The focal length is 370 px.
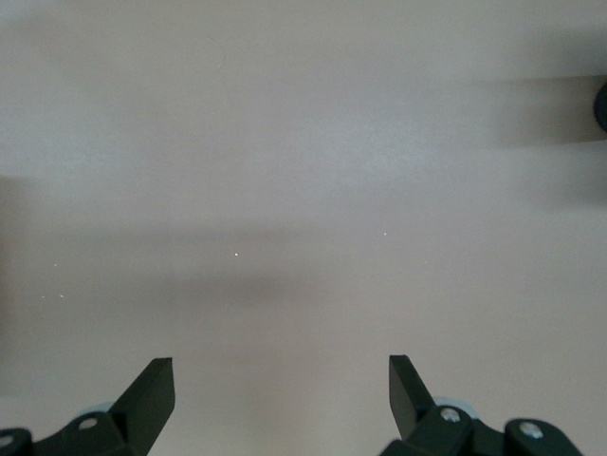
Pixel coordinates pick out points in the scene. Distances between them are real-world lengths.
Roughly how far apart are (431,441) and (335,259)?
509 mm

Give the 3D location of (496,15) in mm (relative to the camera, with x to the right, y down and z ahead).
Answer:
(287, -321, 547)

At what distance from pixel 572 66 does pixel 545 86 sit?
0.154 ft

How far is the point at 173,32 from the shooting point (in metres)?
0.56

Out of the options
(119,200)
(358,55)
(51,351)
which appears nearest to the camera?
(358,55)

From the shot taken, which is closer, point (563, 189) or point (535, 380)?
point (563, 189)

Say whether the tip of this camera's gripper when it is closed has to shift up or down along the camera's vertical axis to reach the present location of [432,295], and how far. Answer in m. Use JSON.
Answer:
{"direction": "down", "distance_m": 0.050}

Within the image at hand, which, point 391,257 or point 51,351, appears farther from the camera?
point 51,351

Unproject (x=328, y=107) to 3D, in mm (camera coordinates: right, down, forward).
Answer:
(35, -190, 572)

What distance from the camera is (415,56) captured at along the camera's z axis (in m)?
0.56

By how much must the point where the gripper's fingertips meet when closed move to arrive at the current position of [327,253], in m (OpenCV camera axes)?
(0.046, -0.021, 0.438)

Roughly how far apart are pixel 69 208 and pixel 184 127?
237 mm

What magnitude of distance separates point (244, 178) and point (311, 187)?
10.9cm

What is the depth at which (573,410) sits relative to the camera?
62.2 centimetres

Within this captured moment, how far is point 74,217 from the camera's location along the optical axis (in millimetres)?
607

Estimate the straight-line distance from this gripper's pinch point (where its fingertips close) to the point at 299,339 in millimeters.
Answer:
476

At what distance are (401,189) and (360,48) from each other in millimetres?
225

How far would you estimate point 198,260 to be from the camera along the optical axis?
61.1cm

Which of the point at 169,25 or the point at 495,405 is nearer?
the point at 169,25

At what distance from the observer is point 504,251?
0.59 metres

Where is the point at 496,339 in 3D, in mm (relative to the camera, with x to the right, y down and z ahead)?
(320, 184, 611)

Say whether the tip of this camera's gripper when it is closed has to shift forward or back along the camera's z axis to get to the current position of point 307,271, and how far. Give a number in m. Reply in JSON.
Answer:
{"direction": "forward", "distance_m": 0.443}

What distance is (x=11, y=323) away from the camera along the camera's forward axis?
25.05 inches

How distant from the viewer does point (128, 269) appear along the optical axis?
61.6 cm

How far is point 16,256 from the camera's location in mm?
619

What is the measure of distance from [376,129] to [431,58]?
0.13 meters

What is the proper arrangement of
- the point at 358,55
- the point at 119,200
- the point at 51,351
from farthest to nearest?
1. the point at 51,351
2. the point at 119,200
3. the point at 358,55
